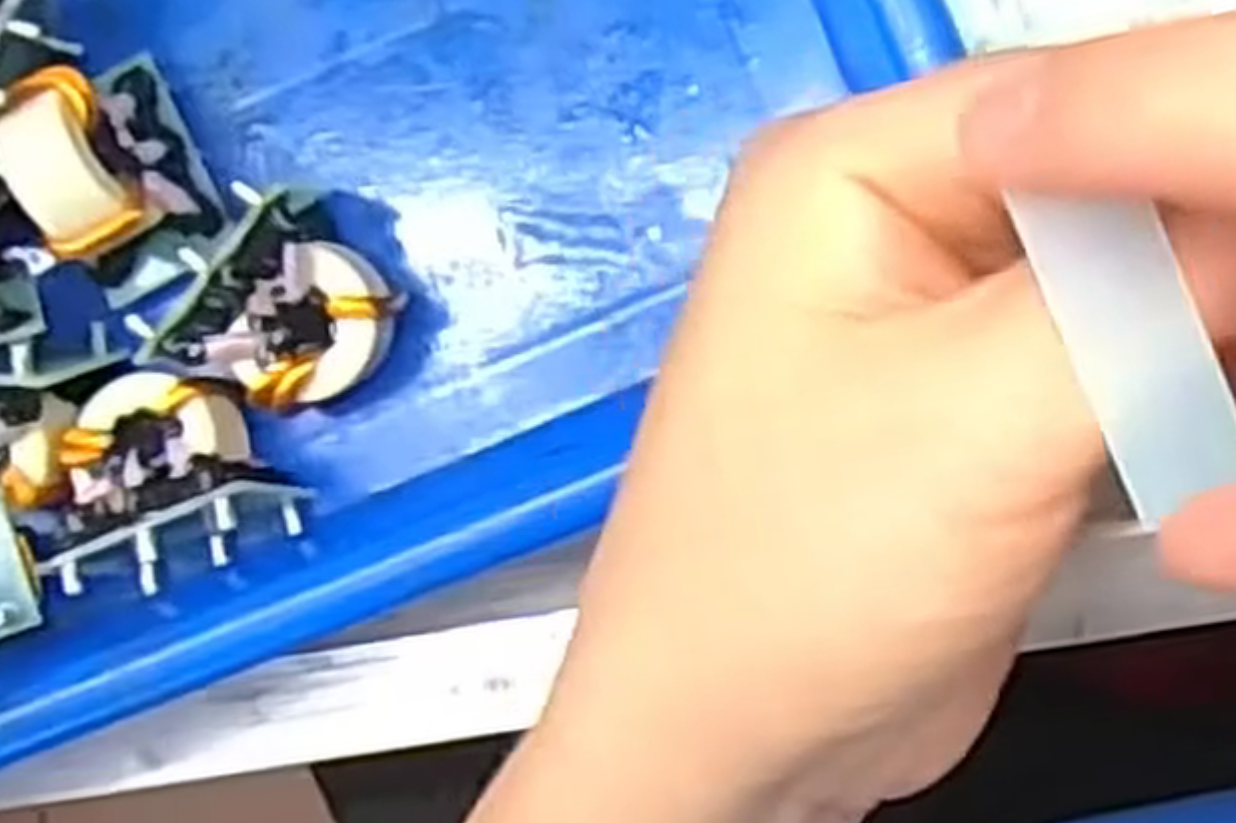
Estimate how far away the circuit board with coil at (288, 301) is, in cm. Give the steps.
Endpoints: (315, 196), (182, 374)
Physical span ~ 3.8 cm
Span in pixels = sqrt((315 - 182)**2 + (374 - 196)**2) = 222 px
Focal length ~ 1550 px
Depth = focal length * physical span / span in pixels = 1550 * 3.8 / 222 = 26.5 cm
